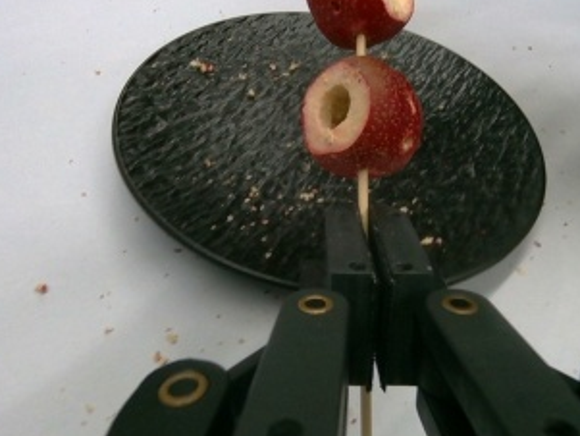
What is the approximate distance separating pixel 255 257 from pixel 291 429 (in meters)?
0.104

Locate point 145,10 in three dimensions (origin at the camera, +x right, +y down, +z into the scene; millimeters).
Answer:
(-102, -148, 304)

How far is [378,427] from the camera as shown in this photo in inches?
5.22

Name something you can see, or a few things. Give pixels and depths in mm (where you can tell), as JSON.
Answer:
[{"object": "thin wooden skewer", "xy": [361, 190]}, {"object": "black round plate", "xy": [199, 147], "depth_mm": 199}, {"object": "sheet", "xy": [45, 292], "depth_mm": 162}]

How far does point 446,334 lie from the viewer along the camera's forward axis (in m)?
0.062

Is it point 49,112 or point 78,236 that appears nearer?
point 78,236

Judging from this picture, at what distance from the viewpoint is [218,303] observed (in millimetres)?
163

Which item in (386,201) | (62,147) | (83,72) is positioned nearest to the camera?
(386,201)

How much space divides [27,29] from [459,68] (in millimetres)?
273

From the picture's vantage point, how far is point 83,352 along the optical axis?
5.85 inches

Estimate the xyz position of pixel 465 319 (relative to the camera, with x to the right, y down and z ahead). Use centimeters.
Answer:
(2.8, 1.6, 6.5)

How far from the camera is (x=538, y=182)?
186 mm

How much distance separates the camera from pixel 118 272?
0.554 ft

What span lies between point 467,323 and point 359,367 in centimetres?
2.3

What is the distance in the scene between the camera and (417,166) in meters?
0.205

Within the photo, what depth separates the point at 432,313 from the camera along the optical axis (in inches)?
2.63

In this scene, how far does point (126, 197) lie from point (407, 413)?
14.6cm
